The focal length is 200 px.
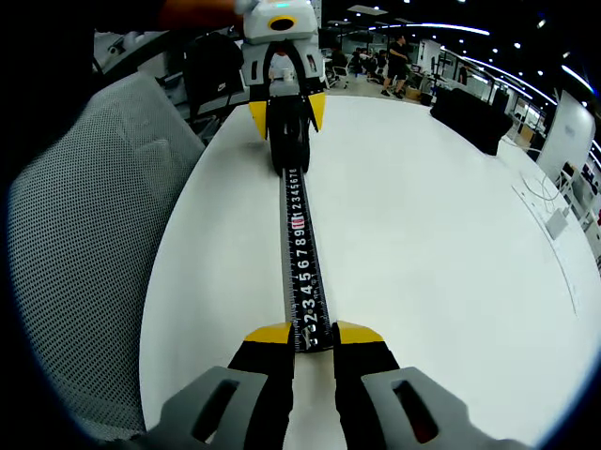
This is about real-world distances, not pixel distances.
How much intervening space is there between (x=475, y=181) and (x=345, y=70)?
4.394 metres

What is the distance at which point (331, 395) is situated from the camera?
93 millimetres

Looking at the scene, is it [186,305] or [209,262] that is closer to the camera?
[186,305]

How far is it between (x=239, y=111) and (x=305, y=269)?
48.1 centimetres

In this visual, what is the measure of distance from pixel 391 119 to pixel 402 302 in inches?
15.73

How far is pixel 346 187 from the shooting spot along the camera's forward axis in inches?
8.43

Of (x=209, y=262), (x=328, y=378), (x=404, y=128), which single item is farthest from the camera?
(x=404, y=128)

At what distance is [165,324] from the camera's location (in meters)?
0.119

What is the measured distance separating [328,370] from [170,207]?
265mm

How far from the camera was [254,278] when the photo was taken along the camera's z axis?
14.9 centimetres

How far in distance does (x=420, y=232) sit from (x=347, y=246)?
76 millimetres

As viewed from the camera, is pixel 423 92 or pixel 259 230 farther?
pixel 423 92

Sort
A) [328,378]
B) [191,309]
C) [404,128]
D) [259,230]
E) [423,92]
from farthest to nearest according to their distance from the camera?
1. [423,92]
2. [404,128]
3. [259,230]
4. [191,309]
5. [328,378]

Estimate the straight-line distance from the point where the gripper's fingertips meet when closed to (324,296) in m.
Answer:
0.018

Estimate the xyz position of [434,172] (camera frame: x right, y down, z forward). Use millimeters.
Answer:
(181, -82, 237)

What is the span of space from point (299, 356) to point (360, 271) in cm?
7.9

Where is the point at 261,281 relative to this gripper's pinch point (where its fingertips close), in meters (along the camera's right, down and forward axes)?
(-0.040, -0.022, 0.022)

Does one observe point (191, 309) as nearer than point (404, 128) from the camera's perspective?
Yes

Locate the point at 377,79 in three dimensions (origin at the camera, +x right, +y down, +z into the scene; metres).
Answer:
(1.672, -3.615, 3.546)

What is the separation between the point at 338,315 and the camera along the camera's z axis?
129 mm

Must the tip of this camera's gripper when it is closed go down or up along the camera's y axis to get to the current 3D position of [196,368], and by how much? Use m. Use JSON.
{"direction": "down", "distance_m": 0.038}

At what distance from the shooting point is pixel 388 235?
171 millimetres

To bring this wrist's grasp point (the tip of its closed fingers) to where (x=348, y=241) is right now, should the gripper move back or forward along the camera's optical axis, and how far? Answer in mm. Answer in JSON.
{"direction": "forward", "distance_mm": 43}

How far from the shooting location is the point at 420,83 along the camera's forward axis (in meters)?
3.099

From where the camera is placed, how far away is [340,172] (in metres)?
0.233

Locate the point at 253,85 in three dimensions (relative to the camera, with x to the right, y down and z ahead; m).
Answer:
(-0.063, -0.165, 0.178)

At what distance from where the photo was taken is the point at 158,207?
8.06 inches
